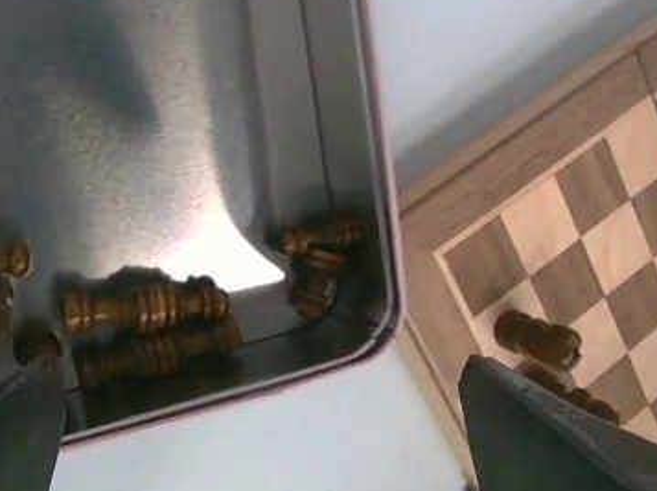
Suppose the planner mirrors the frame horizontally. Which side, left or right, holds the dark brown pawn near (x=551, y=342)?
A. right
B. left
B
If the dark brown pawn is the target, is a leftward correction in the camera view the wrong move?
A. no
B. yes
B
